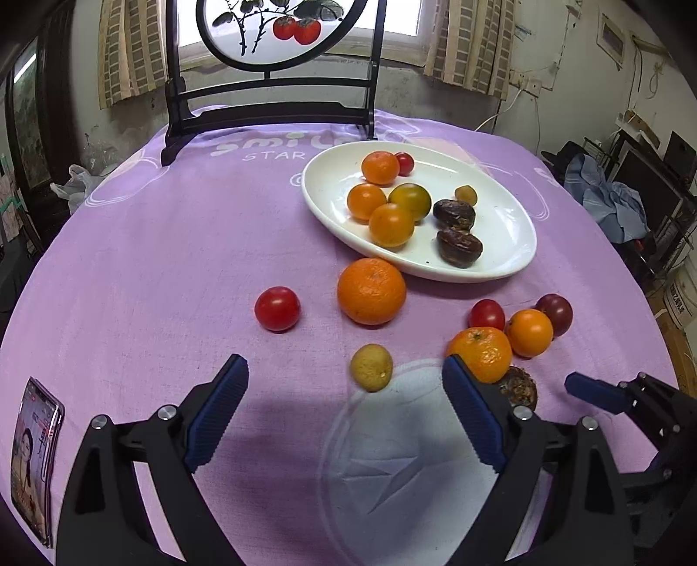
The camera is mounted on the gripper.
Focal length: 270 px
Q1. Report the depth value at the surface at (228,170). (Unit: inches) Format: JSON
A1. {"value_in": 12.0}

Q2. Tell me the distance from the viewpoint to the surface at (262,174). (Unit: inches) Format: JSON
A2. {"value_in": 11.8}

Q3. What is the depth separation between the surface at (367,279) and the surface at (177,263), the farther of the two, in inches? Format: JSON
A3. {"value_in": 1.5}

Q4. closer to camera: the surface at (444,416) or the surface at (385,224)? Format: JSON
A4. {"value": "surface at (444,416)"}

